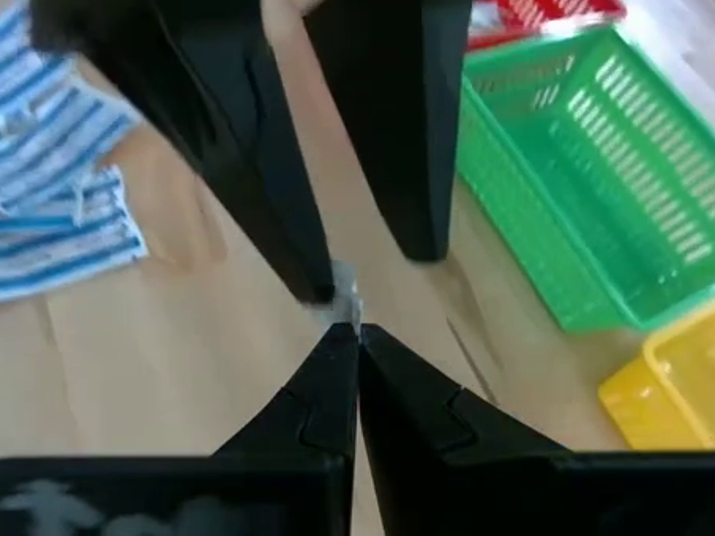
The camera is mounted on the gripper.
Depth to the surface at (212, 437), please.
Roughly 0.218 m.
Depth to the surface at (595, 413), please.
Roughly 0.257 m.
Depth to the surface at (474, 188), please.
Roughly 0.293 m.
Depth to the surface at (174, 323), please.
Roughly 0.235 m.
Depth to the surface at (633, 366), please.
Roughly 0.222 m.
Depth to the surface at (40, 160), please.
Roughly 0.250 m.
